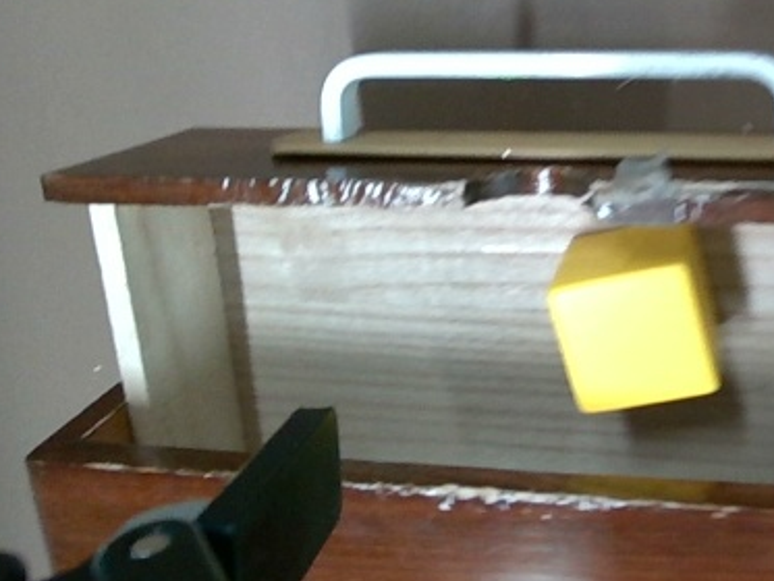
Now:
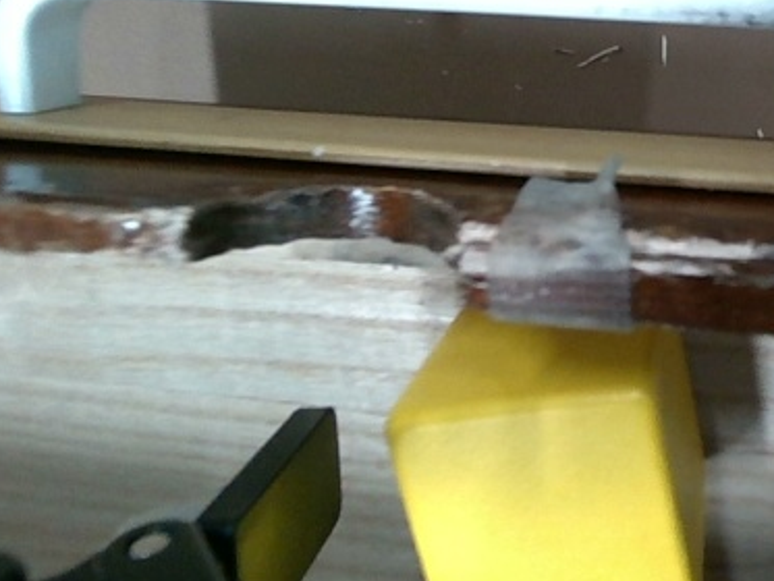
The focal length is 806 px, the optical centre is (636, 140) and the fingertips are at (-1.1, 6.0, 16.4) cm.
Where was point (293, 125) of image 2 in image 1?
[480, 139]
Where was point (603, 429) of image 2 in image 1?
[661, 286]
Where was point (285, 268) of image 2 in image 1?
[461, 224]
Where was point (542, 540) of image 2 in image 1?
[632, 350]
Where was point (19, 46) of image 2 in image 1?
[335, 106]
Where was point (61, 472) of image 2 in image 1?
[320, 361]
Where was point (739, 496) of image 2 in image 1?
[740, 347]
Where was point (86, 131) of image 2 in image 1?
[376, 148]
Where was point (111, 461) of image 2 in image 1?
[352, 352]
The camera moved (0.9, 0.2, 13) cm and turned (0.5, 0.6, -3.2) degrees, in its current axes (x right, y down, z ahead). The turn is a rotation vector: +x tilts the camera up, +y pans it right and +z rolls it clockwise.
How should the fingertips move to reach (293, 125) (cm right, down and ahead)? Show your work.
Match in image 1: (480, 139)
Lens distortion: small
With the camera's turn undone = (480, 139) rotated by (-0.5, -0.6, 3.2) degrees = (471, 137)
Parallax in x = 471 − 293 = 178 px
Pixels from centre = 471 − 636 = -165 px
Depth = (focal length × move right − pixels from centre × move ahead) ÷ parallax = (806 × 0.9 − (-165) × 13) ÷ 178 = (725.4 − (-2145)) ÷ 178 = 2870.4 ÷ 178 = 16.1 cm
Right of the camera = (x − centre x) × depth ÷ focal length = (293 − 636) × 16.1 ÷ 806 = -6.9 cm
Down from the camera = (y − centre y) × depth ÷ focal length = (125 − 140) × 16.1 ÷ 806 = -0.3 cm
From the fingertips = (right, down, depth) − fingertips = (-6.9, -0.3, 16.1) − (-1.1, 6.0, 16.4) = (-5.8, -6.3, -0.3) cm
Between the fingers? no
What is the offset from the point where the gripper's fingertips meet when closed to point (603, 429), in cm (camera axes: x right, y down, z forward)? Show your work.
Match in image 1: (661, 286)
Lens distortion: small
With the camera's turn undone = (661, 286) rotated by (-0.5, -0.6, 3.2) degrees = (644, 294)
Parallax in y = 294 − 429 = -135 px
Pixels from centre = 294 − 140 = 154 px
Depth = (focal length × move down − pixels from centre × move ahead) ÷ parallax = (806 × 0.2 − 154 × 13) ÷ (-135) = (161.2 − 2002) ÷ (-135) = -1840.8 ÷ (-135) = 13.6 cm
Right of the camera = (x − centre x) × depth ÷ focal length = (603 − 636) × 13.6 ÷ 806 = -0.6 cm
Down from the camera = (y − centre y) × depth ÷ focal length = (429 − 140) × 13.6 ÷ 806 = 4.9 cm
From the fingertips = (right, down, depth) − fingertips = (-0.6, 4.9, 13.6) − (-1.1, 6.0, 16.4) = (0.5, -1.1, -2.8) cm
Between the fingers? maybe
